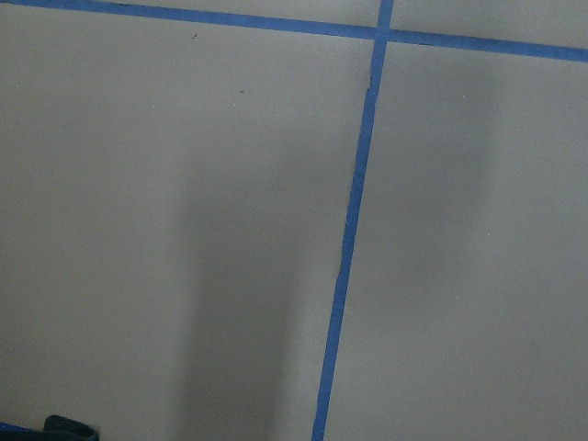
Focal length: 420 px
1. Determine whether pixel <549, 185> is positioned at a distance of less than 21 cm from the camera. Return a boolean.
false
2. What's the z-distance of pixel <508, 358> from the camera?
34.6 cm
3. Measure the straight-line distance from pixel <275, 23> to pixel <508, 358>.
34.1 cm
